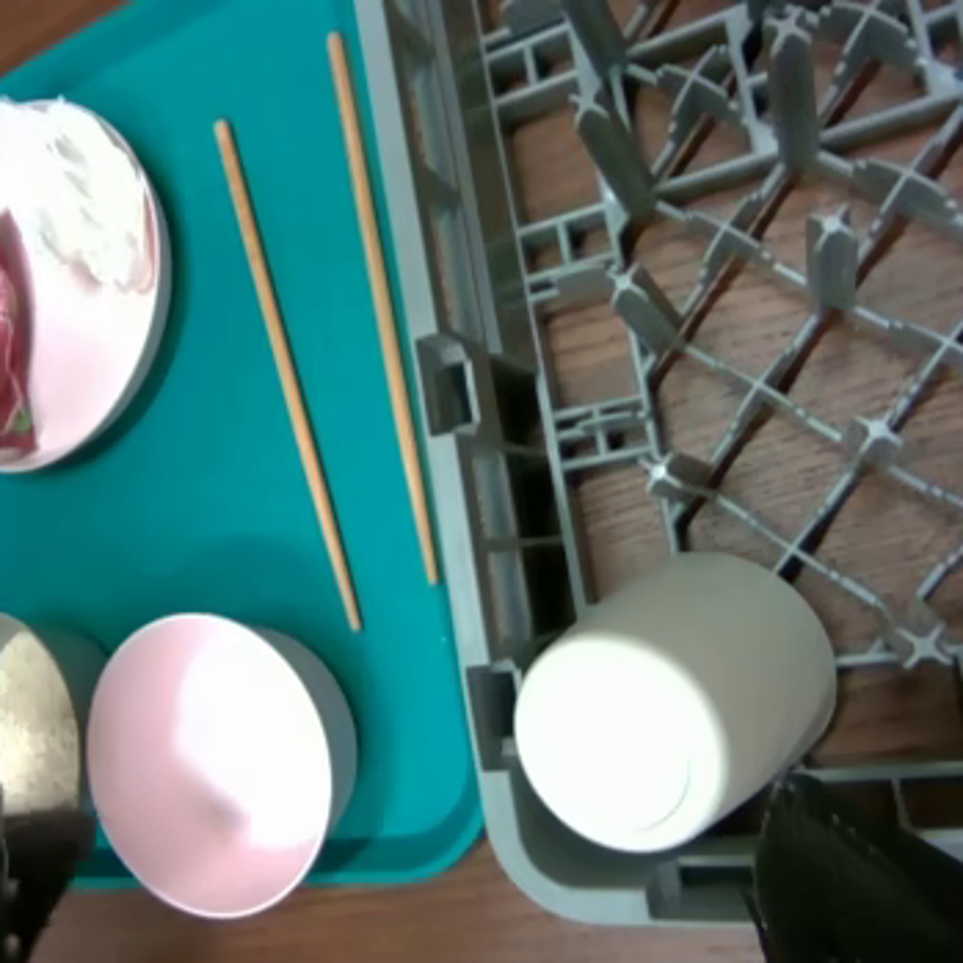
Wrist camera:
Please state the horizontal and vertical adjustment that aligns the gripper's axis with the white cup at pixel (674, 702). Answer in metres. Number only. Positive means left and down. [-0.070, 0.061]
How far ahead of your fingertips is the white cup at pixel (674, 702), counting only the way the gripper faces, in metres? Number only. 0.100
